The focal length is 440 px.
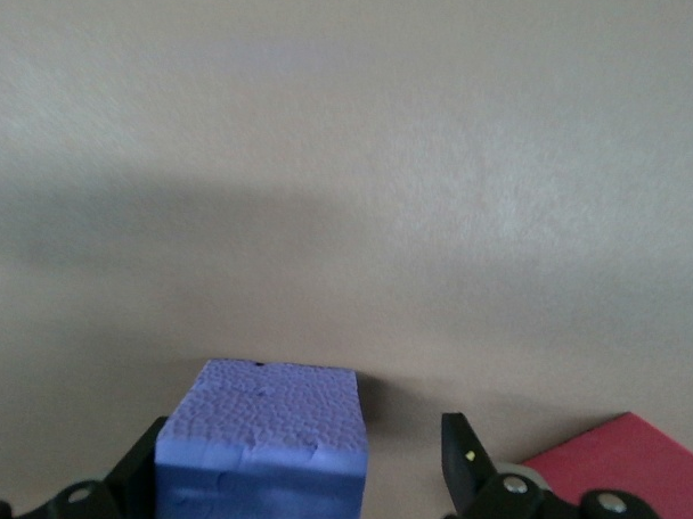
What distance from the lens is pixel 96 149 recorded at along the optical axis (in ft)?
0.525

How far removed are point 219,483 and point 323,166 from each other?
110mm

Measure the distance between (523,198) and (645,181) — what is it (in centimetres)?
5.0

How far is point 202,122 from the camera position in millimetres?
161

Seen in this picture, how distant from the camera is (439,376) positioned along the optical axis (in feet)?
0.587

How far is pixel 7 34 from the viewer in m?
0.154

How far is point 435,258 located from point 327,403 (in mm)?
69

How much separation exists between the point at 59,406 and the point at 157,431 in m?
0.069

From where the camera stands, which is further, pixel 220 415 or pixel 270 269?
pixel 270 269

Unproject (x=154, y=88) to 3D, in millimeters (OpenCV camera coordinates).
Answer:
(-70, -62, 159)

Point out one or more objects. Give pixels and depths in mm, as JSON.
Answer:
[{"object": "loose purple block", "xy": [261, 452], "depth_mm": 117}, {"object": "red block", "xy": [625, 463], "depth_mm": 165}]

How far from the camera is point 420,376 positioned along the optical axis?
0.586ft

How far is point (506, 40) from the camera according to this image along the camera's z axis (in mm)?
164

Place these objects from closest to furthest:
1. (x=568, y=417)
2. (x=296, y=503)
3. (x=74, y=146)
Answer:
(x=296, y=503) < (x=74, y=146) < (x=568, y=417)

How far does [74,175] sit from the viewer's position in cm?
16.1

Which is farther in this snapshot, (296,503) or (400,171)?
(400,171)

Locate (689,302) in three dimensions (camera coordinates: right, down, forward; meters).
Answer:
(0.141, 0.018, 0.181)

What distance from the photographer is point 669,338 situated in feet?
0.600
